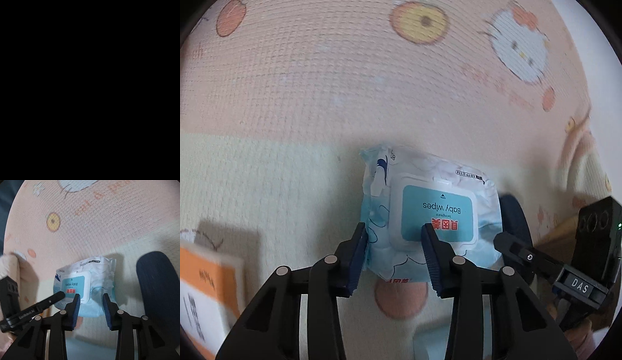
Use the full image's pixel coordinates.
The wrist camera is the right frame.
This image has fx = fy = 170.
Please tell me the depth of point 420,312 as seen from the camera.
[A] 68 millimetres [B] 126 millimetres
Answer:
[B] 126 millimetres
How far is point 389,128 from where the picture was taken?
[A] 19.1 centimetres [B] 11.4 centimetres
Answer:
[A] 19.1 centimetres
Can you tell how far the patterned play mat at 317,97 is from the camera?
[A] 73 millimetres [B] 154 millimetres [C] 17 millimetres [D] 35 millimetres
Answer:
[B] 154 millimetres
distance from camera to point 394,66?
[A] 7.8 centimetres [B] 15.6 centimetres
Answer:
[B] 15.6 centimetres
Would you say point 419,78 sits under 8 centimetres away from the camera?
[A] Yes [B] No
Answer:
[B] No
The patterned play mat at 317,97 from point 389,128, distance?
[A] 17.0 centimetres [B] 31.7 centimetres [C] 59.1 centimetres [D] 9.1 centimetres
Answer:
[D] 9.1 centimetres
